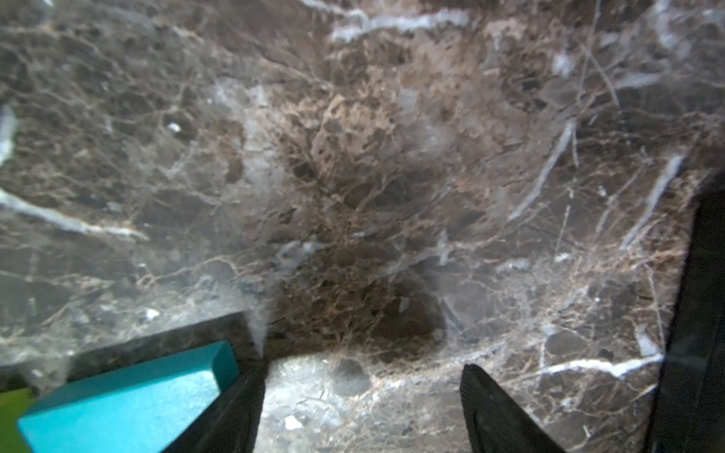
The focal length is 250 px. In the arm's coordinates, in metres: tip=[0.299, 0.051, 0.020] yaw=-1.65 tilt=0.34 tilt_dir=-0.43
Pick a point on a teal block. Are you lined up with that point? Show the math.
Teal block: at (118, 400)
Where the gripper would land: (357, 359)
Gap right in the image ≈ -0.079 m
Gap up in the image ≈ 0.001 m
Image right, in the arm's axes = (cos(yaw), sin(yaw)) = (cos(-1.65), sin(-1.65)) = (-0.079, -0.997)
Image up, in the arm's axes = (-sin(yaw), cos(yaw)) = (0.997, -0.079)
Move = gap right × image right + gap up × image up = -0.079 × (-0.079, -0.997) + 0.001 × (0.997, -0.079) = (0.007, 0.079) m
New position = tip + move = (0.299, 0.051) + (0.007, 0.079) = (0.306, 0.130) m
Distance to move = √(0.007² + 0.079²) = 0.079 m
Lined up (within 0.02 m)? 0.079 ≥ 0.02, so no
